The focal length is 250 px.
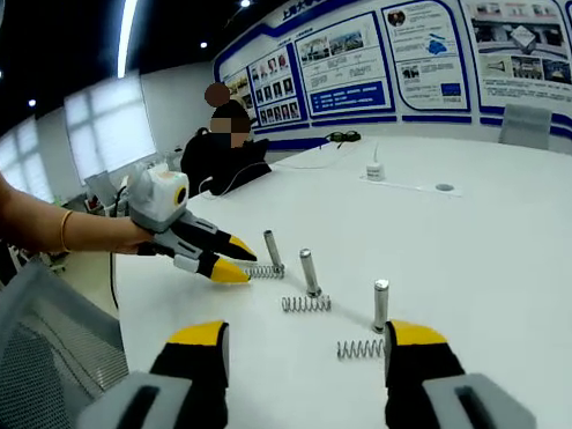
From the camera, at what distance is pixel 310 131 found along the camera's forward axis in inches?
120.94

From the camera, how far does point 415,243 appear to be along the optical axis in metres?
0.30

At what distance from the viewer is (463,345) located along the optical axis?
14.4 centimetres

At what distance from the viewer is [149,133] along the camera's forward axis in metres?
3.90

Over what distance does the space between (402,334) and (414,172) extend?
0.55 m

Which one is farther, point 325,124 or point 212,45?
point 212,45

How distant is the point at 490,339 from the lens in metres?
0.13

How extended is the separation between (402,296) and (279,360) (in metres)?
0.14

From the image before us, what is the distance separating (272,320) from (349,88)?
2.63 m

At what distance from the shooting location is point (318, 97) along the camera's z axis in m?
2.70

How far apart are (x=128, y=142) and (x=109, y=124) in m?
0.57

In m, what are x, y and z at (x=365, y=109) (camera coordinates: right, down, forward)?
(0.822, -1.111, 2.289)

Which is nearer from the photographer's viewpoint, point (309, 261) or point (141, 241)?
point (309, 261)

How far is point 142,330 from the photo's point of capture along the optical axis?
25.3cm

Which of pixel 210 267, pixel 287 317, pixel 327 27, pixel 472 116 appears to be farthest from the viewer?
pixel 327 27

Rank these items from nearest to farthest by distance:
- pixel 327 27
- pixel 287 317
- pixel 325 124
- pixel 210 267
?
1. pixel 287 317
2. pixel 210 267
3. pixel 327 27
4. pixel 325 124

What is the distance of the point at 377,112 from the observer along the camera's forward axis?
220.7cm

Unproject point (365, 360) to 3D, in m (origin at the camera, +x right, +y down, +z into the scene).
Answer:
(0.064, 0.124, 0.170)

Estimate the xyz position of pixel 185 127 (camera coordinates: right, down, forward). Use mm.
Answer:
(-2008, -1679, 4288)

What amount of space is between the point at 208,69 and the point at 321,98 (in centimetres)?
317.1

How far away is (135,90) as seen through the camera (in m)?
3.53

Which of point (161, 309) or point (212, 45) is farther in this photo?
point (212, 45)

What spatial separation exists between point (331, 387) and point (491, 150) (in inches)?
34.09
